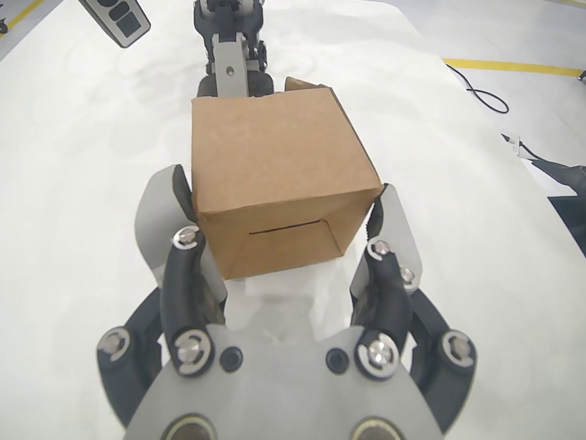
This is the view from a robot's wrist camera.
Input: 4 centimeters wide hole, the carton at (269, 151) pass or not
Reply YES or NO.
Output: NO.
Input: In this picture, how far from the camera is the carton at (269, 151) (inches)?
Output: Roughly 4 inches.
